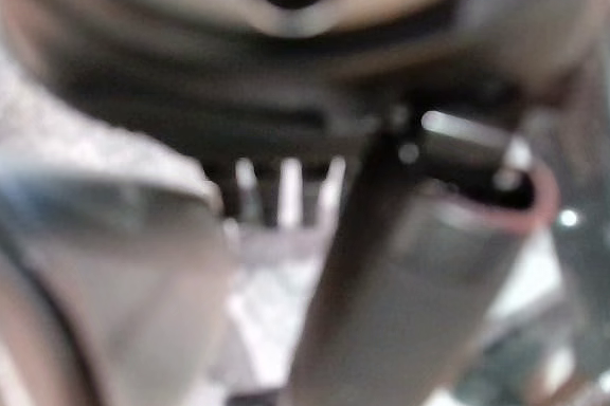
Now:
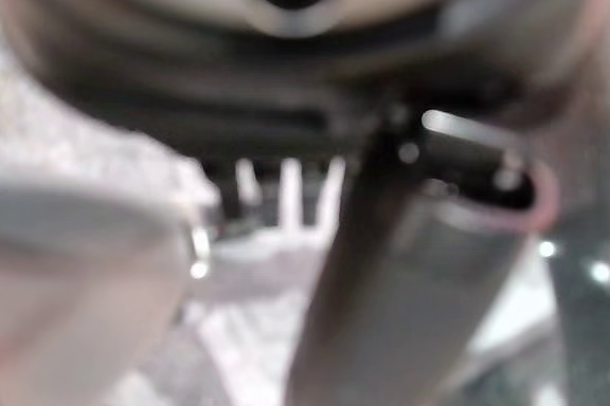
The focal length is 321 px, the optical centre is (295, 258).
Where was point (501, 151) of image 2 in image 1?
on the gripper
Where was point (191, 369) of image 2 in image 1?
[214, 346]
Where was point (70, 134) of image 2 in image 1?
[87, 132]
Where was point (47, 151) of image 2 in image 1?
[67, 150]
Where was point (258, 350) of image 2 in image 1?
[276, 326]
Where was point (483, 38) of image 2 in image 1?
on the gripper
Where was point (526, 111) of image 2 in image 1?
on the gripper
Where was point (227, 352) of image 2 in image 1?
[247, 329]
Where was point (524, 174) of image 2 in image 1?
on the gripper
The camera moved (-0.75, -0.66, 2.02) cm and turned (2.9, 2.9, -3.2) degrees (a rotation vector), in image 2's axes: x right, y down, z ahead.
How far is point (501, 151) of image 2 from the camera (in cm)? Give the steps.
Match in image 1: it moves with the camera, so can't triangulate
Depth by eye ≈ 4.9 cm
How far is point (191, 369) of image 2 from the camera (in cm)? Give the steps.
Match in image 1: (214, 346)
Lens distortion: small
Without the rotation = (214, 346) rotated by (-2.9, -2.9, 3.2) degrees = (190, 360)
Shift in y = 360 - 369 = -9 px, too small to triangulate
Depth by eye ≈ 47.1 cm
